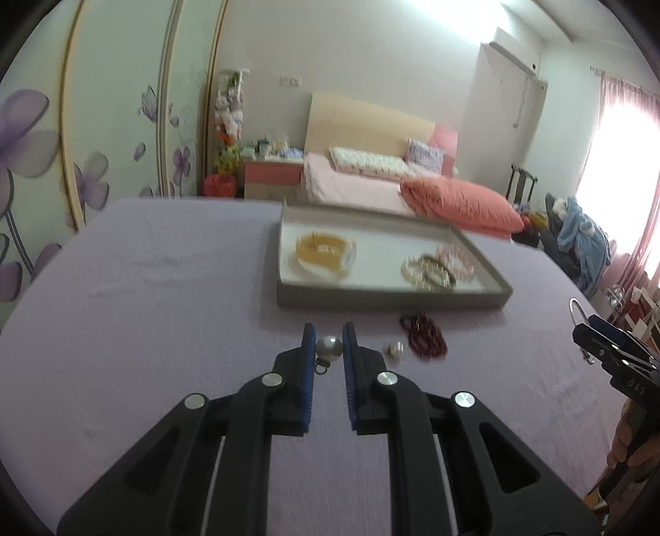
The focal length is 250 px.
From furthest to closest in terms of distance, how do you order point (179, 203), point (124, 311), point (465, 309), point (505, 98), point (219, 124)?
point (505, 98) → point (219, 124) → point (179, 203) → point (465, 309) → point (124, 311)

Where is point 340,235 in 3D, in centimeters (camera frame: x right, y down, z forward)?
(1.8, -5.3, 39.5)

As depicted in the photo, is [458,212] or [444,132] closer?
[458,212]

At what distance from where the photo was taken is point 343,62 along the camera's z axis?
5.280 ft

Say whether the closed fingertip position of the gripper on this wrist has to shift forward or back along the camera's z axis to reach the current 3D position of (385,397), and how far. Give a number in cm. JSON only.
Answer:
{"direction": "back", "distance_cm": 6.3}

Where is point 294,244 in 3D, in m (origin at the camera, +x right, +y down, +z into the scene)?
(-0.048, -0.034, 0.348)

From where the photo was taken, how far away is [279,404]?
0.067m

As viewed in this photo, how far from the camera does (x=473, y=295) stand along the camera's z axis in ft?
0.919

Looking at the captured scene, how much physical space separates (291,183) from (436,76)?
5.725ft

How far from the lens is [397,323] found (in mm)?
264

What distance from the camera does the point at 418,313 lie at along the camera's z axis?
0.901 feet

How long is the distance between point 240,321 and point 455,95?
107.80 inches

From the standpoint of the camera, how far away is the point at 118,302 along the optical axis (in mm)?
205

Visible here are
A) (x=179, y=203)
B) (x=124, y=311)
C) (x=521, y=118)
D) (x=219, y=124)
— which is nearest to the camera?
(x=124, y=311)

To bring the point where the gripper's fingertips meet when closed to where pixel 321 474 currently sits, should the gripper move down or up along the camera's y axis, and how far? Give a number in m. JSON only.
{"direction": "down", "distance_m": 0.106}

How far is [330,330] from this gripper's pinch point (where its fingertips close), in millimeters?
115

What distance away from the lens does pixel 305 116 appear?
1881 mm

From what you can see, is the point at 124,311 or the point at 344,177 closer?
the point at 124,311

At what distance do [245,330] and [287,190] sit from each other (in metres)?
1.831

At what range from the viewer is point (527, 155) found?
2.173 metres

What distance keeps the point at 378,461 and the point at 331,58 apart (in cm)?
238.2

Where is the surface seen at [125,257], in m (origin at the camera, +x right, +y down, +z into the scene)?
(-0.276, -0.016, 0.262)

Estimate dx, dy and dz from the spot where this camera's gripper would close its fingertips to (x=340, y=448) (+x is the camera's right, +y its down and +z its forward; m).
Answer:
(0.008, 0.095, 0.020)

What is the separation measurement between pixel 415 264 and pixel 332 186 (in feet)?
4.027

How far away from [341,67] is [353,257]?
2144 mm

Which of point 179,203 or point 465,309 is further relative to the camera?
point 179,203

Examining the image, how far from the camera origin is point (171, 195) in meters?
1.342
